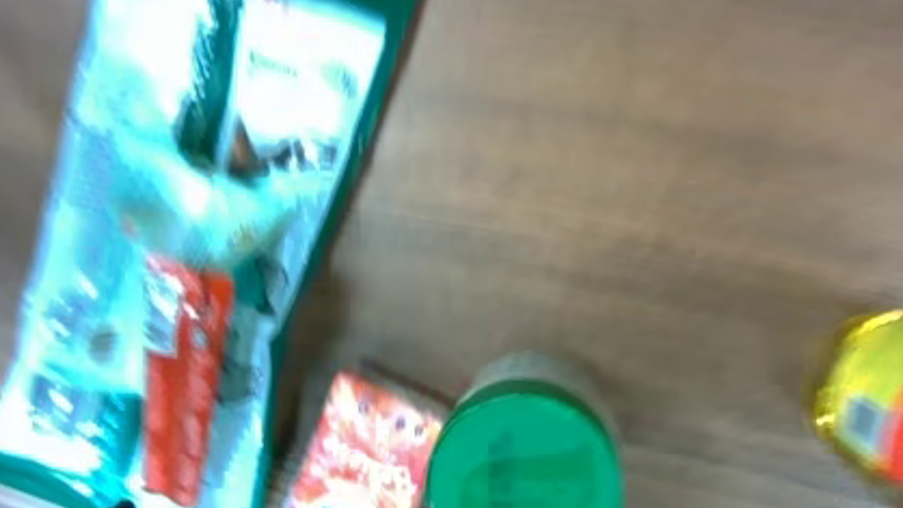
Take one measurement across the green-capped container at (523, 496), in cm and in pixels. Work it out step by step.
Physical size ≈ 6.2 cm
Opposite edges: (430, 468), (621, 468)
Size in pixels = 621 - 430 = 191 px
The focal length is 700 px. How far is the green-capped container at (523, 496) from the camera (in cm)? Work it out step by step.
Depth = focal length × physical size / size in pixels = 700 × 6.2 / 191 = 22.7 cm
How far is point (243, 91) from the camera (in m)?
0.301
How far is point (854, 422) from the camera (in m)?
0.245
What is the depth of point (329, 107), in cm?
29.7
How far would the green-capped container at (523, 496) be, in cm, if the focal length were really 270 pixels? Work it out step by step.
Depth = focal length × physical size / size in pixels = 270 × 6.2 / 191 = 8.8 cm
